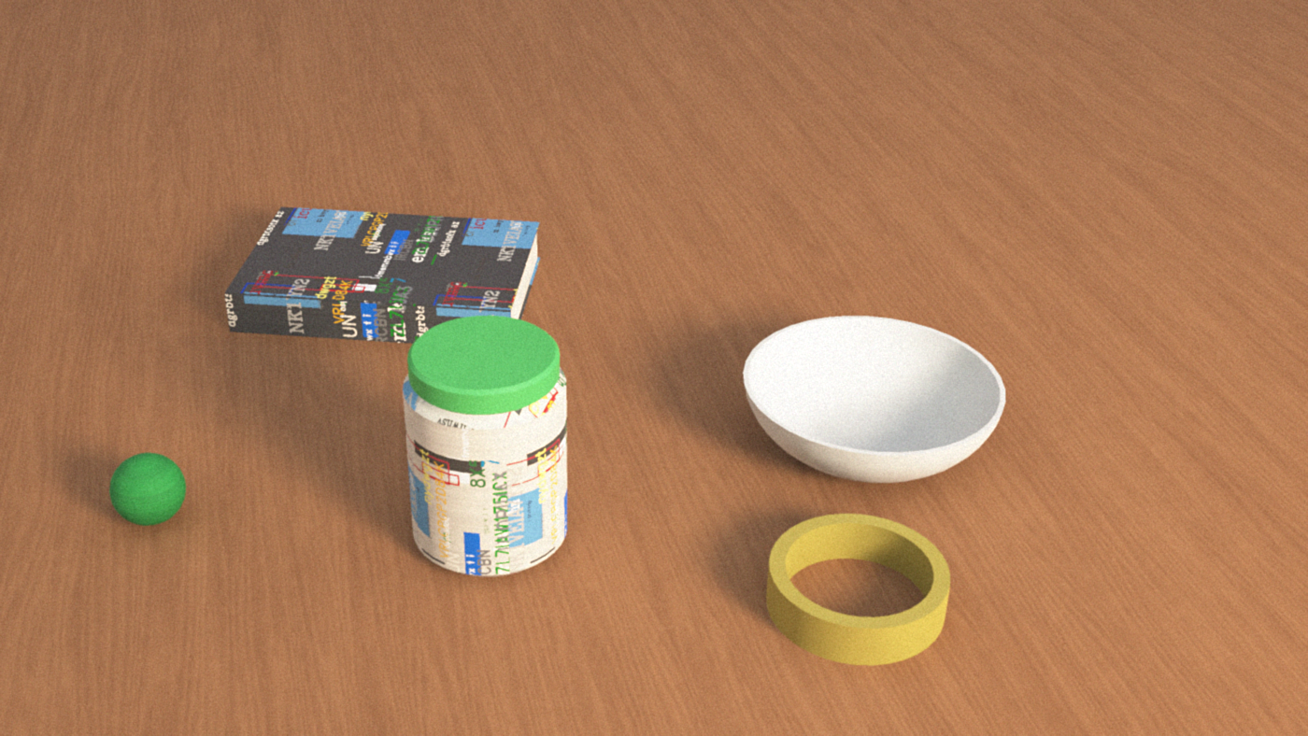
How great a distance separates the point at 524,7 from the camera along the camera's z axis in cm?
159.8

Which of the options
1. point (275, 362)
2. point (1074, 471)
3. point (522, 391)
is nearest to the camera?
point (522, 391)

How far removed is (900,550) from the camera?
0.830m

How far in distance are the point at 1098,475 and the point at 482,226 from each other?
45.9 cm

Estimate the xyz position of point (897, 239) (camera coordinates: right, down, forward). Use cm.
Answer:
(18.3, -9.7, 117.2)

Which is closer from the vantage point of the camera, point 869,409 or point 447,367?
point 447,367

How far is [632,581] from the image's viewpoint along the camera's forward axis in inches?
32.47

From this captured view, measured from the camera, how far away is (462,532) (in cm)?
80.3

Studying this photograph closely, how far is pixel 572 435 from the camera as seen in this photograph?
0.940 meters

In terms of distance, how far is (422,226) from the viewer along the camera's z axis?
1.106 metres

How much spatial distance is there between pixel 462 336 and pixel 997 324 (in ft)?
1.391

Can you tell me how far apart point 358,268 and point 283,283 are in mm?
51

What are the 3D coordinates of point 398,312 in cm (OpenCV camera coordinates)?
(-16.6, -3.6, 101.5)

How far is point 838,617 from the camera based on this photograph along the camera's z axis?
76.7 cm

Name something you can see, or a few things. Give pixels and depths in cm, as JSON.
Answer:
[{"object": "bowl", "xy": [873, 397], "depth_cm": 97.3}, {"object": "book", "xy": [379, 274], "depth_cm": 104.5}]

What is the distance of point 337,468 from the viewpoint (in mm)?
905

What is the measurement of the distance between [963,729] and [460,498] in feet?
0.893

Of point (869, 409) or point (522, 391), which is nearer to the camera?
point (522, 391)
